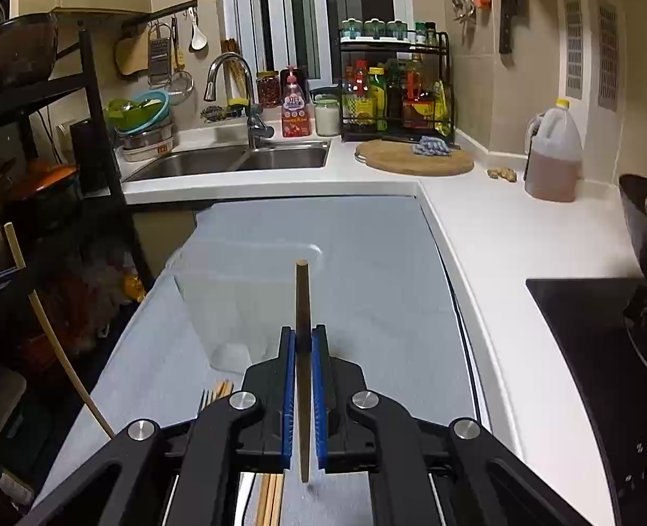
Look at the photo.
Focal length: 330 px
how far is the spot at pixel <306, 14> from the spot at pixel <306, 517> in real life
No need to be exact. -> 1.49m
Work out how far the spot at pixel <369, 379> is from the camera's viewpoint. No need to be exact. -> 0.36m
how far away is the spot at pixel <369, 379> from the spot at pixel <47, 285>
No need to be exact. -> 0.78m
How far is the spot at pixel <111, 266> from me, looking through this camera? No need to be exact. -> 0.89m
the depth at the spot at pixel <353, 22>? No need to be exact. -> 0.89m
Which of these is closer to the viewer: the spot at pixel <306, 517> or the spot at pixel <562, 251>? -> The spot at pixel <306, 517>
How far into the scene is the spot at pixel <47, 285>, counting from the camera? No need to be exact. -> 0.60m
